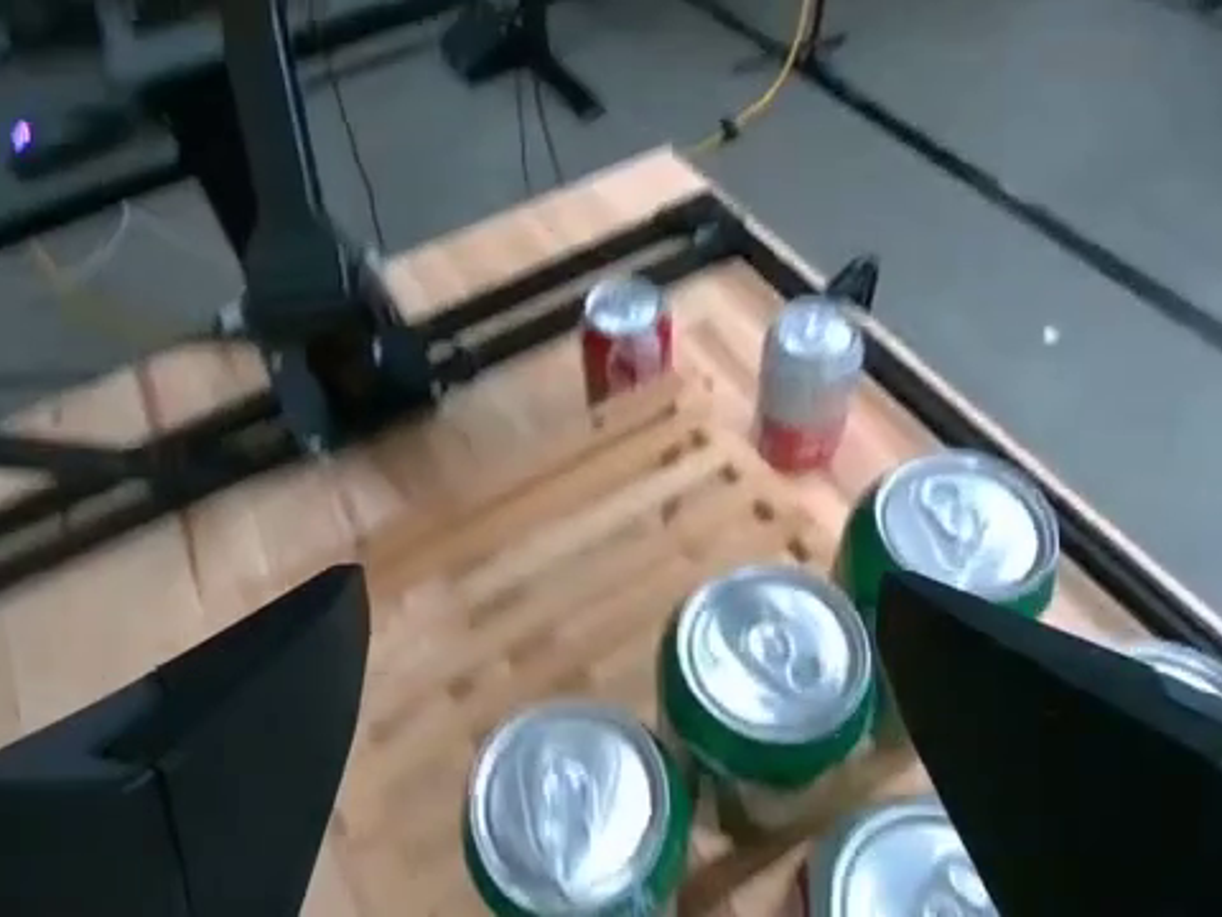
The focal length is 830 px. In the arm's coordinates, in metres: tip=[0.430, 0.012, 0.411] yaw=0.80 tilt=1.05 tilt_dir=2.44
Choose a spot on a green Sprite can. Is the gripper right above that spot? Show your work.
Green Sprite can: pixel (767, 648)
Spot straight below the gripper: (675, 855)
Error right in the picture ~ 0.031 m
Error up in the picture ~ 0.053 m
Picture right, in the arm's axes = (cos(yaw), sin(yaw)) = (cos(0.80), sin(0.80)) = (0.697, 0.717)
Picture up, in the arm's axes = (-sin(yaw), cos(yaw)) = (-0.717, 0.697)
Move = error right * picture right + error up * picture up = 0.031 * (0.697, 0.717) + 0.053 * (-0.717, 0.697) = (-0.016, 0.059) m
Target = tip + move = (0.430, 0.012) + (-0.016, 0.059) = (0.414, 0.071) m
Length of the move = sqrt((-0.016)**2 + 0.059**2) = 0.061 m
Lined up (within 0.02 m)? 0.061 >= 0.02, so no
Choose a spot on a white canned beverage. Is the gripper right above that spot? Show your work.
White canned beverage: pixel (887, 867)
Spot straight below the gripper: (675, 855)
Error right in the picture ~ 0.052 m
Error up in the picture ~ -0.006 m
Picture right, in the arm's axes = (cos(yaw), sin(yaw)) = (cos(0.80), sin(0.80)) = (0.697, 0.717)
Picture up, in the arm's axes = (-sin(yaw), cos(yaw)) = (-0.717, 0.697)
Move = error right * picture right + error up * picture up = 0.052 * (0.697, 0.717) + (-0.006) * (-0.717, 0.697) = (0.041, 0.033) m
Target = tip + move = (0.430, 0.012) + (0.041, 0.033) = (0.471, 0.045) m
Length of the move = sqrt(0.041**2 + 0.033**2) = 0.053 m
Lined up (within 0.02 m)? 0.053 >= 0.02, so no
